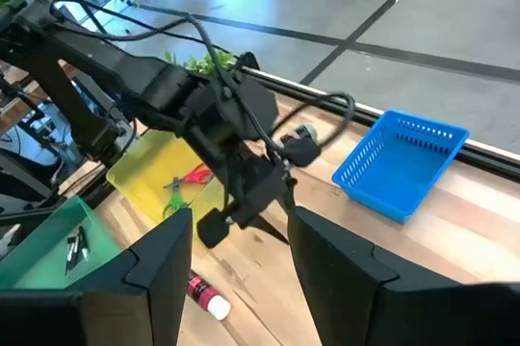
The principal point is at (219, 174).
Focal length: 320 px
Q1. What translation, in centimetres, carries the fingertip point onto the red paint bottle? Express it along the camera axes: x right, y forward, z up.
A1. [-3.1, 35.0, -16.0]

